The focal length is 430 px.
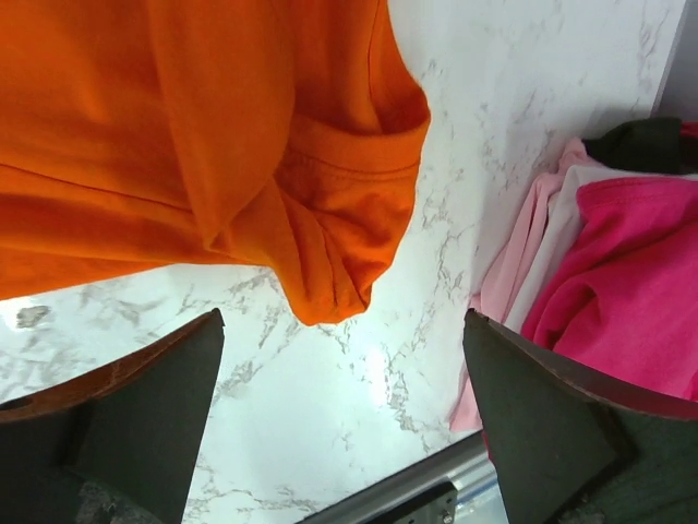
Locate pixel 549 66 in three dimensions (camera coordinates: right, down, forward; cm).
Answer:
(10.5, -10.2, 22.0)

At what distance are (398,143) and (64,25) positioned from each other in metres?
0.118

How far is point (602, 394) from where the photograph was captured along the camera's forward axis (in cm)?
7.8

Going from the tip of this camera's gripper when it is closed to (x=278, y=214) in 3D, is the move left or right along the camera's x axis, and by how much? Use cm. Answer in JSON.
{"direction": "left", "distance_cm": 2.3}

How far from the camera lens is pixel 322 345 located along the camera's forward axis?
0.790ft

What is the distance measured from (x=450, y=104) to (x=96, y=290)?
17.8cm

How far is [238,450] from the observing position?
9.87 inches

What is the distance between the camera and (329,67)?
16.6cm

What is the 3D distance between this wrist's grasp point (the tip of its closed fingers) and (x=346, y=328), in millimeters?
95

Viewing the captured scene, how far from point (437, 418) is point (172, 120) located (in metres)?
0.287

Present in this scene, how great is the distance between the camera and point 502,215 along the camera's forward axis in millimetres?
255

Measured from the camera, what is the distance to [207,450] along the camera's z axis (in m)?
0.240

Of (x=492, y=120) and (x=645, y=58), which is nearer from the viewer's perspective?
(x=492, y=120)

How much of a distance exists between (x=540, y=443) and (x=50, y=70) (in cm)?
16.7

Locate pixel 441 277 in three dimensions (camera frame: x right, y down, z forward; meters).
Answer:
(0.057, 0.009, 0.258)

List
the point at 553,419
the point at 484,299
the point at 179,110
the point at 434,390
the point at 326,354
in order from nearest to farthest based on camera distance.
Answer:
the point at 553,419 < the point at 179,110 < the point at 326,354 < the point at 484,299 < the point at 434,390

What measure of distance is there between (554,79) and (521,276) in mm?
110

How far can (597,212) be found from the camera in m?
0.196

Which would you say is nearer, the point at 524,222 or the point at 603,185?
the point at 603,185

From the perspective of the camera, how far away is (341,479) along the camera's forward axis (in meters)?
0.312

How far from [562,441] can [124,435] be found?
3.37 inches

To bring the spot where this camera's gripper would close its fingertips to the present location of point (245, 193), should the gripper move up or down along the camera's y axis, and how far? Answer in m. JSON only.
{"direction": "up", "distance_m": 0.044}

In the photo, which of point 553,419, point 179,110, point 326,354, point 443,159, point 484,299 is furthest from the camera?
point 484,299

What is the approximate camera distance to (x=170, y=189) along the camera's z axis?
0.504 feet

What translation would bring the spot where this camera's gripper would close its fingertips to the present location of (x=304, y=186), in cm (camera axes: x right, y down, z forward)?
(-1.6, -5.3, 3.2)

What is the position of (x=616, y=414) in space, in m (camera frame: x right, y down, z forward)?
(0.042, 0.023, 0.065)

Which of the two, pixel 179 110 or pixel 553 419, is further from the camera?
pixel 179 110
